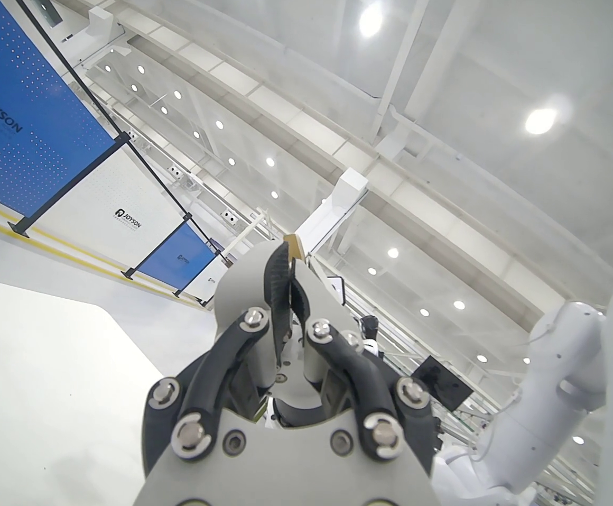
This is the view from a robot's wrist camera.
**Compute the depth of the surface at (117, 303) in camera coordinates.
1) 4.58 meters
2) 2.19 meters**
2

**Would you say the surface at (102, 240) lies more than 4 meters from where the camera is?
1) Yes
2) No**
2

**What's the 3D distance the surface at (165, 320) to the surface at (117, 303)?
1) 0.70 meters
2) 0.35 meters**
1

**Which one is more distant from the lens: the surface at (122, 184) or the surface at (150, 246)?
1) the surface at (150, 246)
2) the surface at (122, 184)**
1

**Is the surface at (165, 320) set back farther from the camera than the surface at (110, 461)?
1) Yes
2) No**
1

